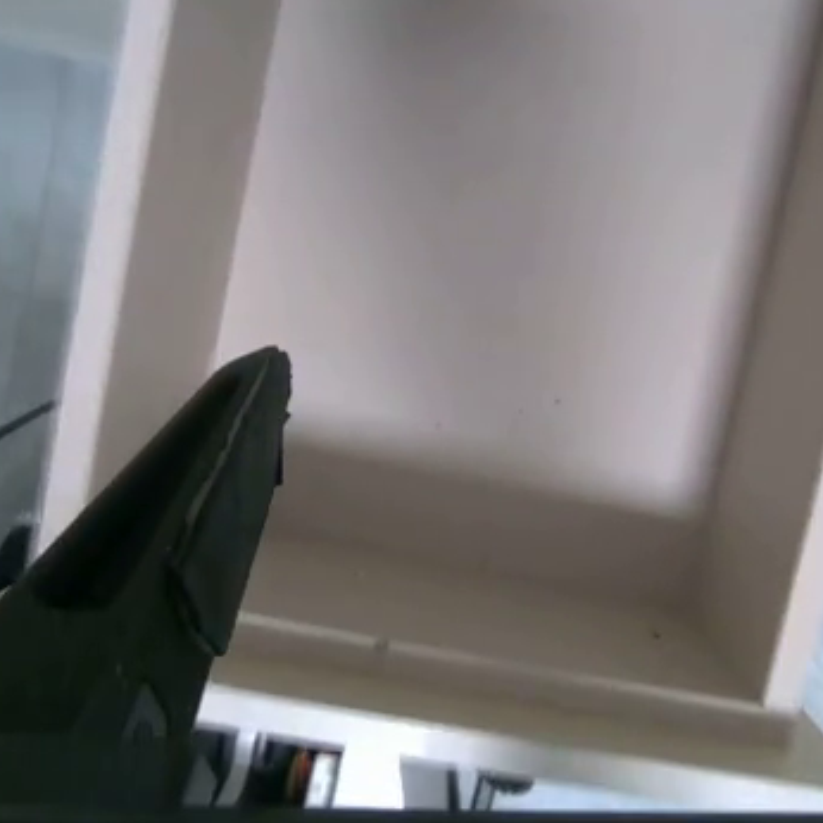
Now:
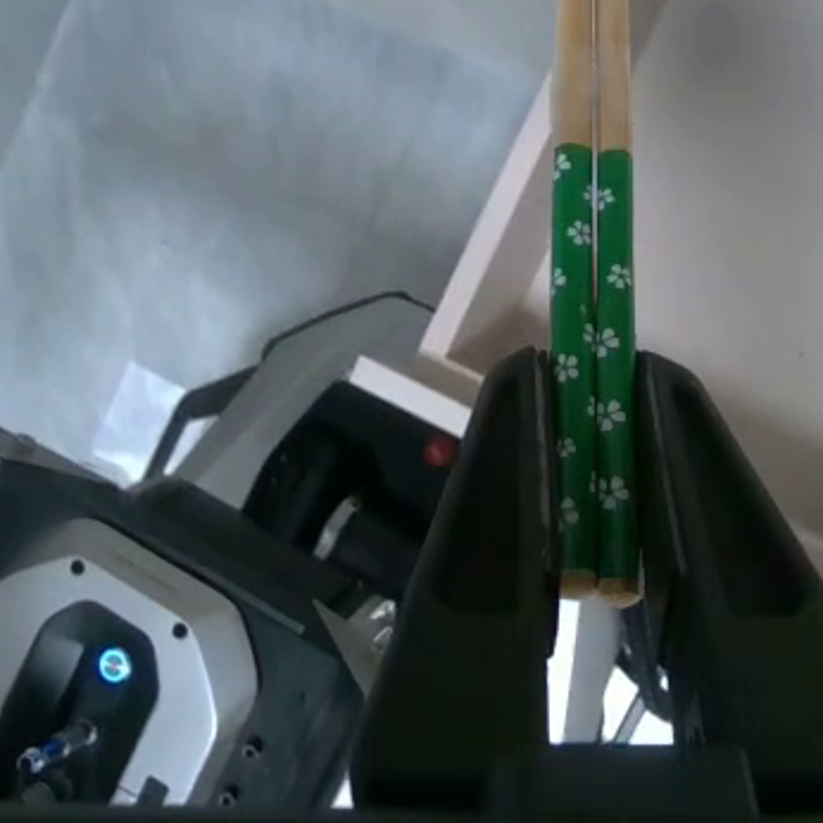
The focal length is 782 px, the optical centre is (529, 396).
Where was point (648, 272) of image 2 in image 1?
[350, 341]
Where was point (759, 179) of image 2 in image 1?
[459, 198]
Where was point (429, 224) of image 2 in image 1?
hidden
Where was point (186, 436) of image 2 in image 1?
out of view
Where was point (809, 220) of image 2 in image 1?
[530, 237]
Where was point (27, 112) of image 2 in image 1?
out of view
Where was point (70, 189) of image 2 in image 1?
out of view
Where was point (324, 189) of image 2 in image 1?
out of view
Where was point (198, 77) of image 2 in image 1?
out of view
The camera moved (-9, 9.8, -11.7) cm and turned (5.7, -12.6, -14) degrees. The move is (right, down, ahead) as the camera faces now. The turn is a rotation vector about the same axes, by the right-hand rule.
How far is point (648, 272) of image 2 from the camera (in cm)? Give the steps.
In image 1: (350, 341)
Lens distortion: small
Without the rotation = (350, 341) rotated by (-5.7, 12.6, 14) degrees = (532, 399)
Shift in y = 399 - 272 = 127 px
Pixels from centre = 399 - 396 = 3 px
Depth = (focal length · move down - pixels from centre · move ahead) / shift = (782 · 9.8 - 3 · (-11.7)) / 127 = (7663.6 - (-35.1)) / 127 = 7698.7 / 127 = 60.6 cm
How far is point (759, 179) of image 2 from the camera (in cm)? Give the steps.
In image 1: (459, 198)
Lens distortion: small
Without the rotation = (459, 198) rotated by (-5.7, 12.6, 14) degrees = (670, 287)
Shift in y = 287 - 179 = 108 px
Pixels from centre = 287 - 396 = -109 px
Depth = (focal length · move down - pixels from centre · move ahead) / shift = (782 · 9.8 - (-109) · (-11.7)) / 108 = (7663.6 - 1275.3) / 108 = 6388.3 / 108 = 59.2 cm
